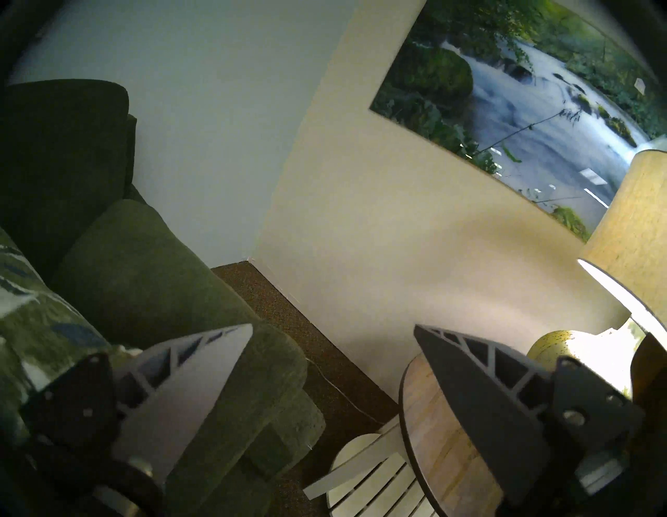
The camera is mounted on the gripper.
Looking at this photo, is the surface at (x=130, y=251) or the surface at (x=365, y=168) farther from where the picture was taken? the surface at (x=365, y=168)
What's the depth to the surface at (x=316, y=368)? about 127.4 cm
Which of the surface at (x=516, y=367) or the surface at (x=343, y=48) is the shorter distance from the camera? the surface at (x=516, y=367)
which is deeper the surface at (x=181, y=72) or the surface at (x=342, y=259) the surface at (x=342, y=259)
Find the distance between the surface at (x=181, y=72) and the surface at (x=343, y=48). about 77.7 cm
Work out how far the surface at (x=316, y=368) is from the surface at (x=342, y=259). about 57.5 cm
